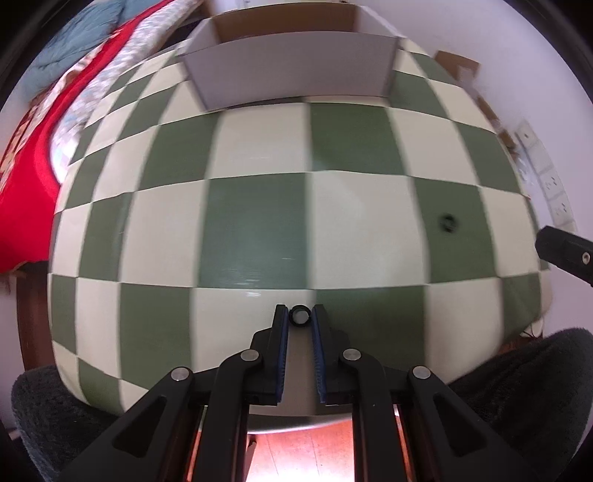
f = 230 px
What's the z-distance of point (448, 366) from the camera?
4.7 in.
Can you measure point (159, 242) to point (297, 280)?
4.3 in.
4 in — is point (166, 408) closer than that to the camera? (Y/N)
Y.
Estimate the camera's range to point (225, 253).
5.7 in.
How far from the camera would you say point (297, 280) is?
5.5 in.
